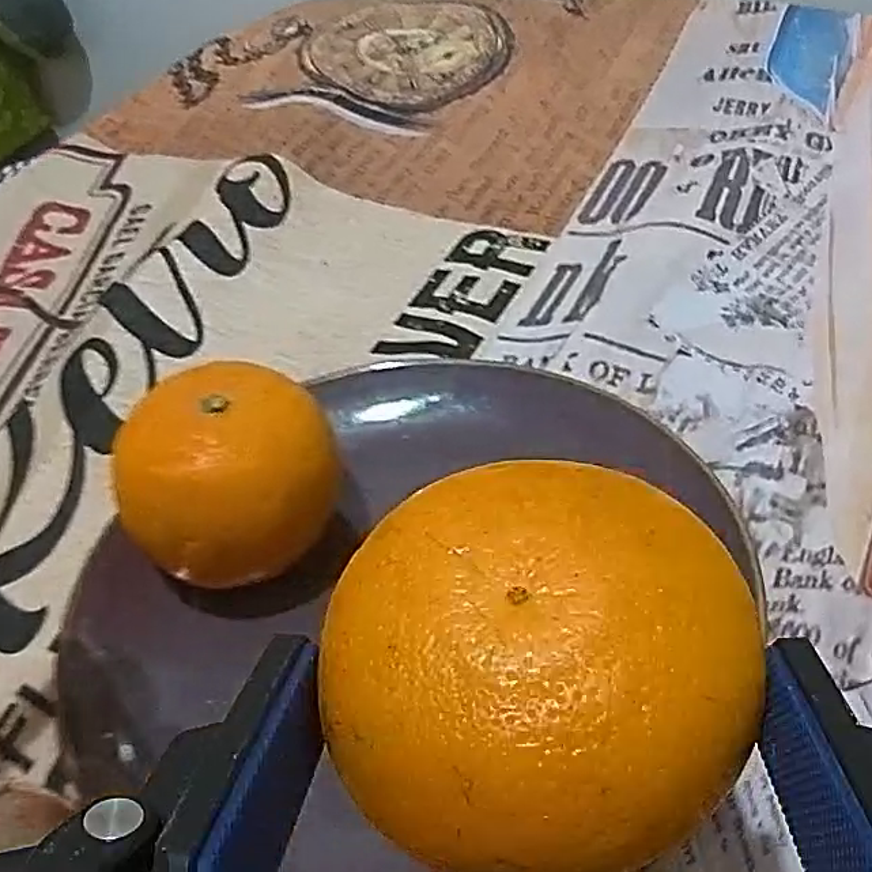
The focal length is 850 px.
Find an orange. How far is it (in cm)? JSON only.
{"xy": [540, 649], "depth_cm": 9.5}
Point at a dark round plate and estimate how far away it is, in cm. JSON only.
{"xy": [154, 655], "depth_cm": 22.3}
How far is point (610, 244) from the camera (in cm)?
35.5
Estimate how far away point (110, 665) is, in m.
0.213
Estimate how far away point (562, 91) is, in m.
0.451
